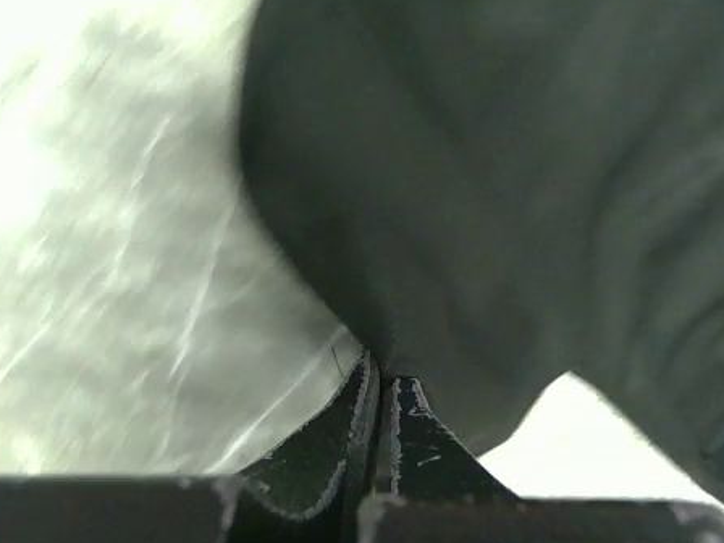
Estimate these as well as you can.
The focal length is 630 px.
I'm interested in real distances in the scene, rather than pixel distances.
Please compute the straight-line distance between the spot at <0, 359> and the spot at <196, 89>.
84 millimeters

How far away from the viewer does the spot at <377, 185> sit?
186 millimeters

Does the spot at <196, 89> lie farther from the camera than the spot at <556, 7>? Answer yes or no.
no

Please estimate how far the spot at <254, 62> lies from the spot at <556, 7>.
92 millimeters

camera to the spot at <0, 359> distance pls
165 millimeters

